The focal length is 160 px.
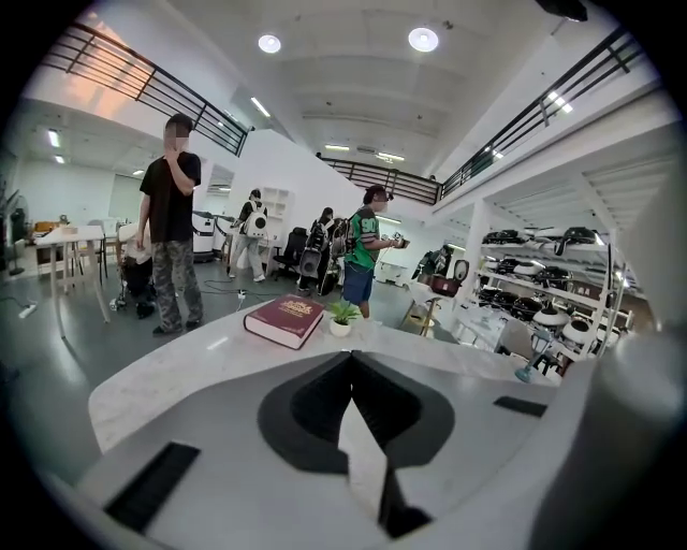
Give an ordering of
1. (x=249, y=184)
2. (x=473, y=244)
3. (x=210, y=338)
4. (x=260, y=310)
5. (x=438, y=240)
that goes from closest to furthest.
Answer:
(x=210, y=338), (x=260, y=310), (x=473, y=244), (x=249, y=184), (x=438, y=240)

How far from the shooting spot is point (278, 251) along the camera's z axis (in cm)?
329.1

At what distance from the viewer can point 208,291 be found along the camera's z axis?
182.0 centimetres

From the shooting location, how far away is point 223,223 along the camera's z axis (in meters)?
3.134

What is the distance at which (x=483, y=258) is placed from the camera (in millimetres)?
2197

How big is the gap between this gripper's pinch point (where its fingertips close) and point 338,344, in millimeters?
335

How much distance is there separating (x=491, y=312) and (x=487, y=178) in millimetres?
2119

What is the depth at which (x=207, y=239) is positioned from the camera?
2.742 meters

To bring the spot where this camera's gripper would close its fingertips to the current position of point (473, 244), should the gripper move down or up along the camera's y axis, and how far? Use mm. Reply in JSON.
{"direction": "up", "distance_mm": 535}

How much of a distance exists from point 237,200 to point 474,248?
4.905m

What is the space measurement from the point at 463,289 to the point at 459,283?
2.732ft

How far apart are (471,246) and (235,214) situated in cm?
485.3

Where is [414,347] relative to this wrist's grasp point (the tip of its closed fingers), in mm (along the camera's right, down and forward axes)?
(211, 189, 371)

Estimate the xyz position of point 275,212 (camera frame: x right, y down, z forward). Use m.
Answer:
(-1.576, -1.339, 3.248)

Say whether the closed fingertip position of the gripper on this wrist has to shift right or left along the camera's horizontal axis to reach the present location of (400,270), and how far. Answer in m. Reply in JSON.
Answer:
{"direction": "right", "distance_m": 1.736}

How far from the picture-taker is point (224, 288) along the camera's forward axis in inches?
81.61

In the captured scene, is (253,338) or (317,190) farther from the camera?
(317,190)

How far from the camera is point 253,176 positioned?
3.063 m

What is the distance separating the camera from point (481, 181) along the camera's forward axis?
2.081 meters

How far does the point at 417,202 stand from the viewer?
4.538 m

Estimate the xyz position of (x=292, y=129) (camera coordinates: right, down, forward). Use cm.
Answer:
(-189.2, -495.4, 432.5)

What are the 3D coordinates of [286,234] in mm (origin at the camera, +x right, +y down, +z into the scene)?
(-1345, -848, 3371)

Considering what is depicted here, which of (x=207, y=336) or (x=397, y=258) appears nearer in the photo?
(x=207, y=336)

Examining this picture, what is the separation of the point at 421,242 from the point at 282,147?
469.9cm

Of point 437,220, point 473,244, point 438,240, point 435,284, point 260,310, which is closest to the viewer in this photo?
point 260,310

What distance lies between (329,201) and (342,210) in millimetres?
351

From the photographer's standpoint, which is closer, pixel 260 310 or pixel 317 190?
pixel 260 310
